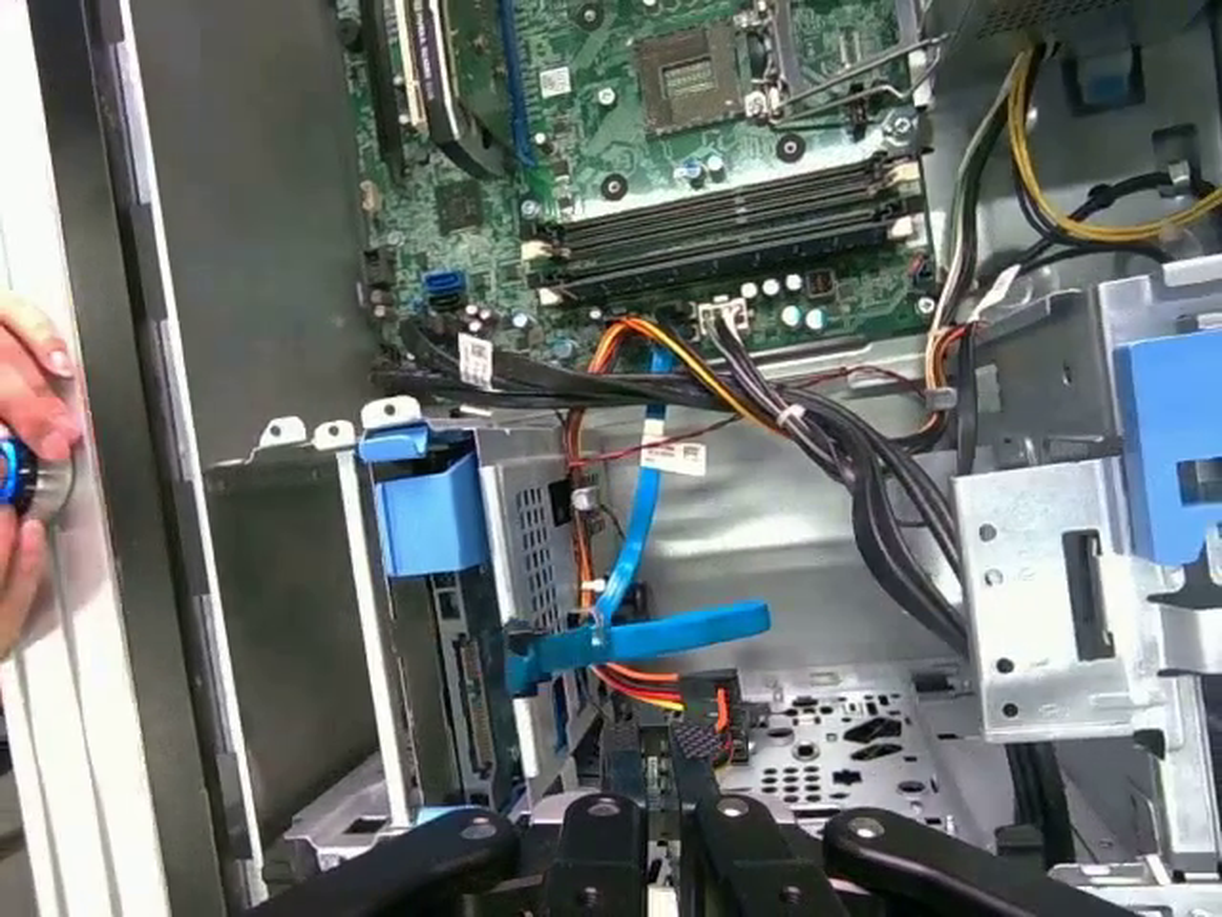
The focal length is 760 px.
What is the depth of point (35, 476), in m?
0.398
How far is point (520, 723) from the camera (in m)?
0.210
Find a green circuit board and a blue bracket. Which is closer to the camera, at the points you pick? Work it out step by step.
Green circuit board: at (443, 218), depth ≈ 34.8 cm
Blue bracket: at (1165, 373), depth ≈ 14.5 cm
Compare the depths: 14.5 < 34.8
Answer: blue bracket
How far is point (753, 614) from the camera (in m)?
0.214
